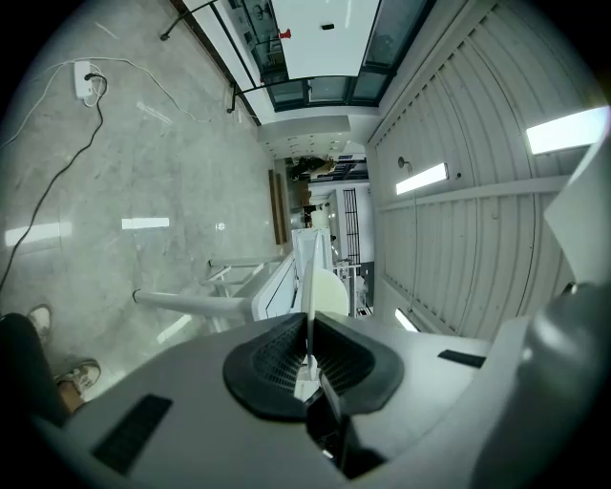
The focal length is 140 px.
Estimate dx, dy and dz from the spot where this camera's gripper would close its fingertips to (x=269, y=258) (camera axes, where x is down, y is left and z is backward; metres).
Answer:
(0.068, 0.300, -0.995)

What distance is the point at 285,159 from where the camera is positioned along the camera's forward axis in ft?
11.83

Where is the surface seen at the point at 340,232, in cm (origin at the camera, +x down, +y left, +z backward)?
(-30.6, -98.8, -420.2)

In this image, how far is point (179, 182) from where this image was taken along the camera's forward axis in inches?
32.14

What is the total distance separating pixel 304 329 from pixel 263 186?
3.03m

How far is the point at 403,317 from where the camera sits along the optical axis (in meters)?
2.28

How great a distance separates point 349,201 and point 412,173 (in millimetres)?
2026

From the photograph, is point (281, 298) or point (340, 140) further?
point (340, 140)

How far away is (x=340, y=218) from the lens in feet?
13.66

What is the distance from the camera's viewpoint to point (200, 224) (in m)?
1.06

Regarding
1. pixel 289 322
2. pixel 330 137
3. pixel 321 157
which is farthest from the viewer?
pixel 321 157

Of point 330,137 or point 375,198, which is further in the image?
point 375,198

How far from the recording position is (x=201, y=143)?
1.01m

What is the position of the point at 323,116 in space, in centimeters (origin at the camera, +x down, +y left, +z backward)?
(-257.8, -32.8, -236.3)

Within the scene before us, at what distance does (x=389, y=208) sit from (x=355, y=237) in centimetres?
138.1

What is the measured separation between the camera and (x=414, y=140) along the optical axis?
6.317 feet

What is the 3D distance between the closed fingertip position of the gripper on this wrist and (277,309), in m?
0.45

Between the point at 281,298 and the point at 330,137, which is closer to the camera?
the point at 281,298

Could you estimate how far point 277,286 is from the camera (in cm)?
55.2

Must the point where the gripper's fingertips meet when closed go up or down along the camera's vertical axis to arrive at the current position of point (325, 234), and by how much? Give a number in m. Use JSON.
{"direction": "up", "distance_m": 0.107}

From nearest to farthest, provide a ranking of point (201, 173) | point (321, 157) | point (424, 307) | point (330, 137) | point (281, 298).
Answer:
1. point (281, 298)
2. point (201, 173)
3. point (424, 307)
4. point (330, 137)
5. point (321, 157)

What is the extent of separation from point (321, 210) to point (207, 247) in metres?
3.54

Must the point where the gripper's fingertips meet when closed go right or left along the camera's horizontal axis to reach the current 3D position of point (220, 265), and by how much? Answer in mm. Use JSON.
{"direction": "left", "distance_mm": 759}

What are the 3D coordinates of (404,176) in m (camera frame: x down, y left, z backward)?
(-1.381, -2.012, -2.500)

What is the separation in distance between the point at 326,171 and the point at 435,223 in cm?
326.4

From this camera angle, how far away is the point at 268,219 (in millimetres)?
2964

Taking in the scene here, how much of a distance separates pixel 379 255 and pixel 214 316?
4.20m
